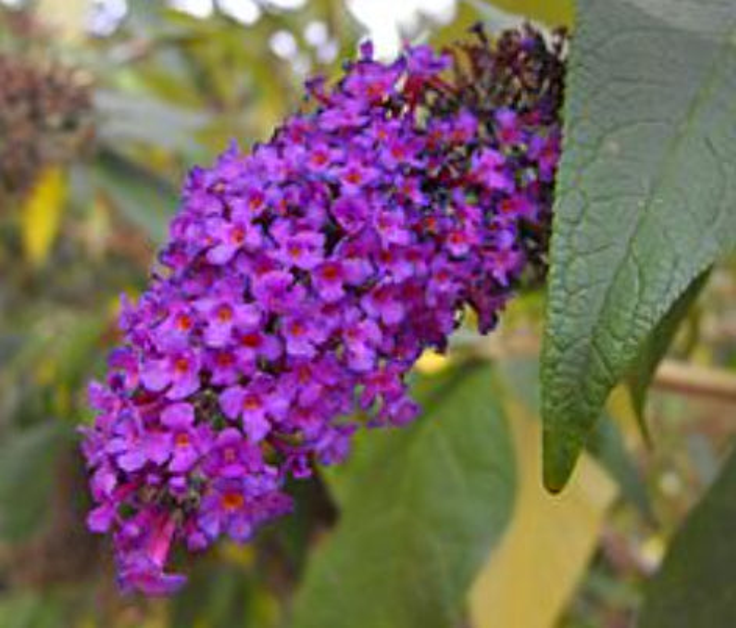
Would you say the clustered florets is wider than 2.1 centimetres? Yes.
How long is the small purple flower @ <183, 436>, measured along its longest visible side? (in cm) 1.0
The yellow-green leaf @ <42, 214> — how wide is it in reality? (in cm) 1.2
